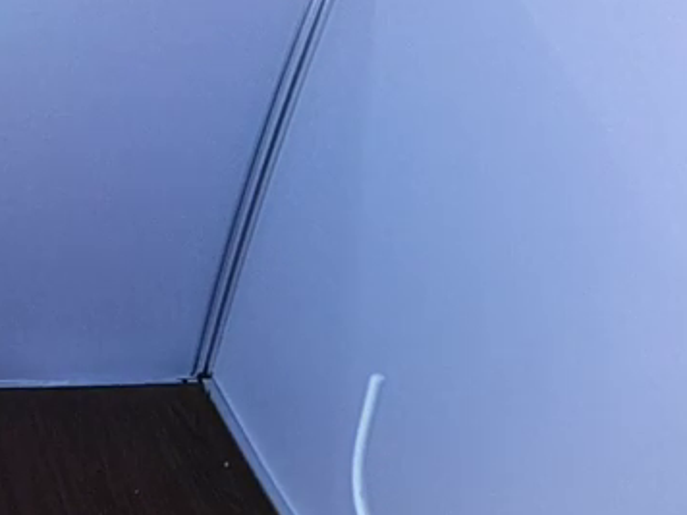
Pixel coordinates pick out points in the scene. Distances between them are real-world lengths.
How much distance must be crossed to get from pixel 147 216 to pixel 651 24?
75.2 centimetres

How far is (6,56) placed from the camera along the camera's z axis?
0.75 meters

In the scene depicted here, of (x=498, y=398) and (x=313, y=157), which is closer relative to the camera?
(x=498, y=398)

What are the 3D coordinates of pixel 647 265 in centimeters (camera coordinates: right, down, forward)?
(24.9, 0.4, 50.0)

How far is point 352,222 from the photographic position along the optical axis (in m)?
0.83

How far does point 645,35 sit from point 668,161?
11.8 centimetres

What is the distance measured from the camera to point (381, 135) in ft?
2.63

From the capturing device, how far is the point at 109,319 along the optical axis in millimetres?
1027

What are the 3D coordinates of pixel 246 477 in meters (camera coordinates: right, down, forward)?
(-0.151, 0.325, 0.938)

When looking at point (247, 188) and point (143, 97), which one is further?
point (247, 188)

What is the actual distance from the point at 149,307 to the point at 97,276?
11.4 cm

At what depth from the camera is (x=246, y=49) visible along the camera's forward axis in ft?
3.03

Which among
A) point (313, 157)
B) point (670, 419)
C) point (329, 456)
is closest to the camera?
point (670, 419)

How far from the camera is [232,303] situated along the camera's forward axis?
3.589 feet

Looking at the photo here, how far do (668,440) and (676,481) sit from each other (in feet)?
0.11

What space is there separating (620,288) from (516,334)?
12.3 centimetres

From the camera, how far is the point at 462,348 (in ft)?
2.19

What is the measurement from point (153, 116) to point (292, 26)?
242 mm

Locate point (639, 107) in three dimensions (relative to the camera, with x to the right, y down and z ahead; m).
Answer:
(0.250, -0.133, 0.513)

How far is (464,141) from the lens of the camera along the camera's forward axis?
2.248 ft

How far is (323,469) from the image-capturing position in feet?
2.81

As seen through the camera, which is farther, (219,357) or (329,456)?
(219,357)

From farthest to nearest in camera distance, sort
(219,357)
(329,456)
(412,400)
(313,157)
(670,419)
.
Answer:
1. (219,357)
2. (313,157)
3. (329,456)
4. (412,400)
5. (670,419)
